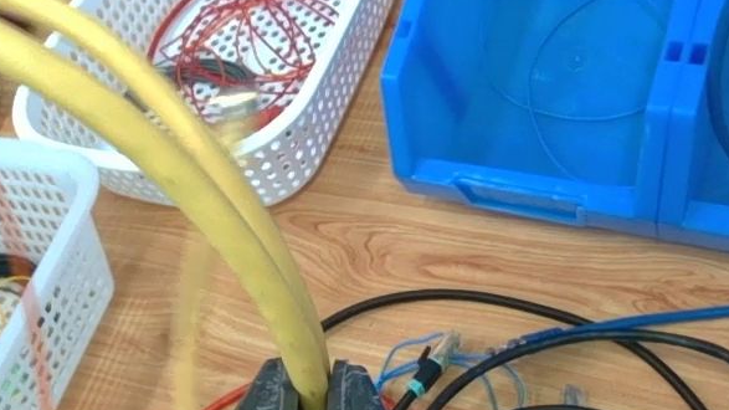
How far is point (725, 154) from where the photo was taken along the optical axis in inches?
16.39

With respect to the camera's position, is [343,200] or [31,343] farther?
[343,200]

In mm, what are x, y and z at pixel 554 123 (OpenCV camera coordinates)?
(119, -50, 523)

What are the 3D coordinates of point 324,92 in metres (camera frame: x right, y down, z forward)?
(-0.027, -0.072, 0.533)

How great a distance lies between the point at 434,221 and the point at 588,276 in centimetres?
10.3

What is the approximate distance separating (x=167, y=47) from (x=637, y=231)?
42.5 centimetres

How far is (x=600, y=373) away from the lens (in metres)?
0.433

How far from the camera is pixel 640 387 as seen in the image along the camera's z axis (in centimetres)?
42.3

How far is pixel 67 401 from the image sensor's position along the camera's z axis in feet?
1.667

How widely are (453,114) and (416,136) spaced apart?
0.174 ft

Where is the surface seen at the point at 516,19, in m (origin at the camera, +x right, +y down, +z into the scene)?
(0.100, -0.123, 0.562)

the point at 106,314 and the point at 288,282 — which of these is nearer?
the point at 288,282

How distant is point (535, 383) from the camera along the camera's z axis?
43.9 cm

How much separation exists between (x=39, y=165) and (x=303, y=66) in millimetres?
221

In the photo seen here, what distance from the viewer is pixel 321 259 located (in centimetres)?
52.7

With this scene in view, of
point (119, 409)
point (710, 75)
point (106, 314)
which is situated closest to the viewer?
point (710, 75)

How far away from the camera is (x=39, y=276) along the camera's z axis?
17.18 inches

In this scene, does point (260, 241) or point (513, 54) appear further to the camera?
point (513, 54)

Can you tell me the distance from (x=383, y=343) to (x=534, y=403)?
0.096 m

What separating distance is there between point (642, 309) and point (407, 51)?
0.193 meters

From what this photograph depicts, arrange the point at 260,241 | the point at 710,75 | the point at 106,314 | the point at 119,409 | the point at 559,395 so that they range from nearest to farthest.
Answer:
the point at 260,241 < the point at 710,75 < the point at 559,395 < the point at 119,409 < the point at 106,314

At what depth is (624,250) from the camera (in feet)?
1.563

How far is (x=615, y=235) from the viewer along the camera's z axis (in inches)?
19.04
